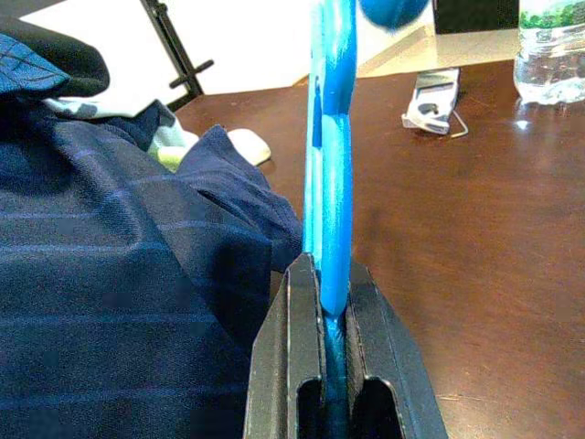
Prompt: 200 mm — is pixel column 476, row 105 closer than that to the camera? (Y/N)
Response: N

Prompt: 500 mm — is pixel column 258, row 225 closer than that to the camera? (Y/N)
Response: Y

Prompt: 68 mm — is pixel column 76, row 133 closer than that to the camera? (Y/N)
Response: N

